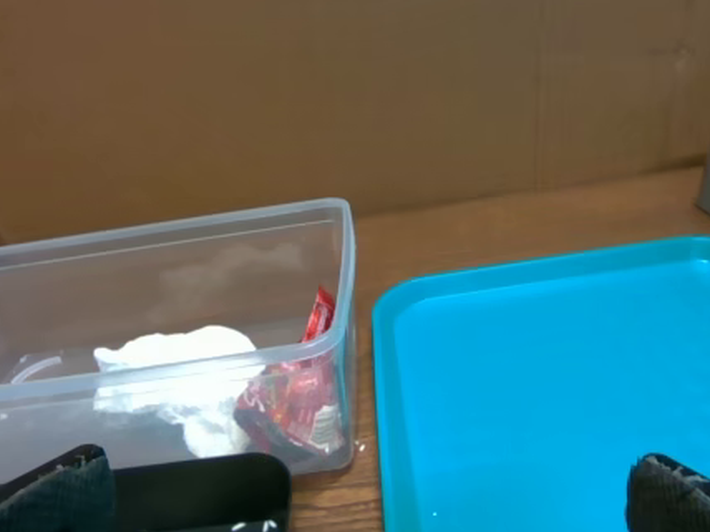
Query: Distance from the end of the fingers to the teal tray seen at <573, 363>, please. In centimeters, please. Answer in a sentence.
Result: The Euclidean distance from the gripper fingertips to the teal tray seen at <573, 363> is 28.8 cm.
